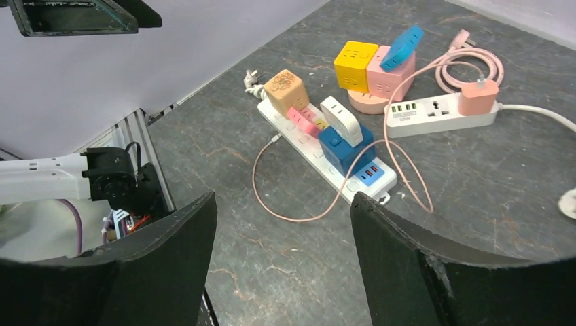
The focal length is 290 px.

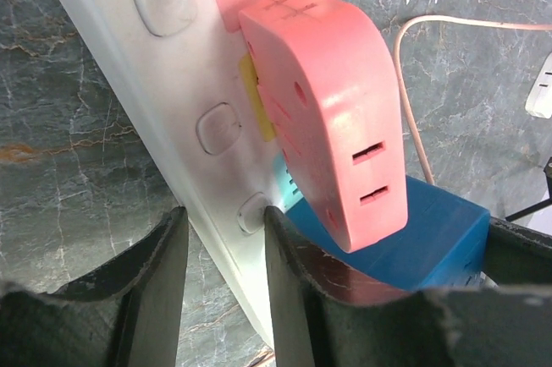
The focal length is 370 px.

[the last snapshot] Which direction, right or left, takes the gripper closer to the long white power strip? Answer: left
